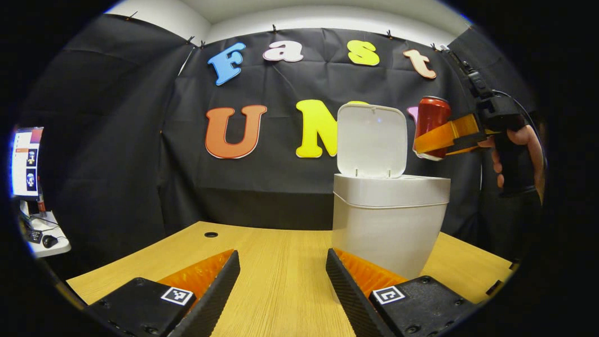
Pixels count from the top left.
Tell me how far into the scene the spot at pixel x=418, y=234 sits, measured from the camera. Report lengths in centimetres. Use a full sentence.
In this image, the depth of the spot at pixel x=418, y=234 is roughly 22.1 centimetres.
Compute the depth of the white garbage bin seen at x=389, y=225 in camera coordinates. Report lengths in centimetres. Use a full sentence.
In this image, the depth of the white garbage bin seen at x=389, y=225 is roughly 22.0 centimetres.
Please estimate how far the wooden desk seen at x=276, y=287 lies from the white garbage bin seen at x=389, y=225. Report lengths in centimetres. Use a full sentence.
In the real scene, the wooden desk seen at x=276, y=287 and the white garbage bin seen at x=389, y=225 are separated by 27.6 centimetres, point to point.
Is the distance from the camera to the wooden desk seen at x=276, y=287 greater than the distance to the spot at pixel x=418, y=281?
Yes
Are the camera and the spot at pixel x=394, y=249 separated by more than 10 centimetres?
Yes
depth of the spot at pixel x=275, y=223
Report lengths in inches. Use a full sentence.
The depth of the spot at pixel x=275, y=223 is 26.9 inches.
